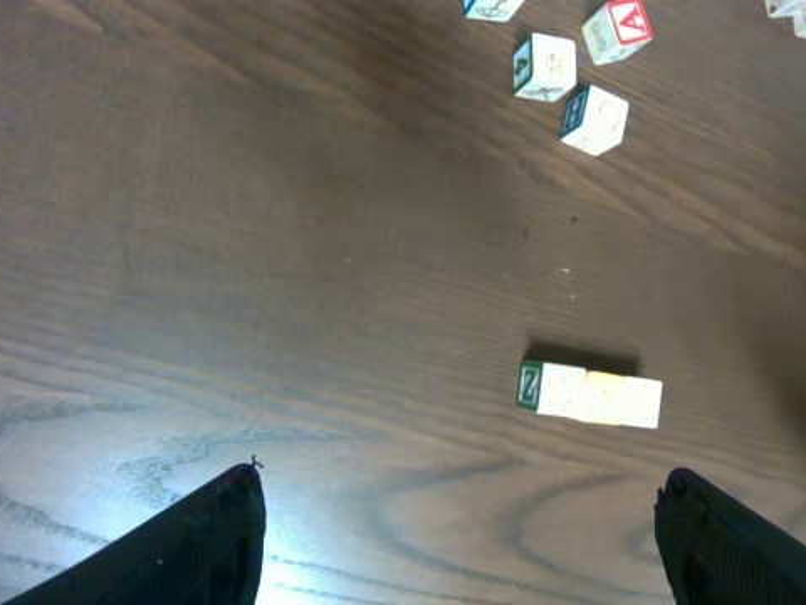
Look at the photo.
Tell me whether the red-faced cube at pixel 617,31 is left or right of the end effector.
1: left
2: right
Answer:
2
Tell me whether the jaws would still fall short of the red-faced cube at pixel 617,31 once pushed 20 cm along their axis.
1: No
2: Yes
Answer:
2
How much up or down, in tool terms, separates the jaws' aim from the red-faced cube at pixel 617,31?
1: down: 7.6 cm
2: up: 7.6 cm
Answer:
2
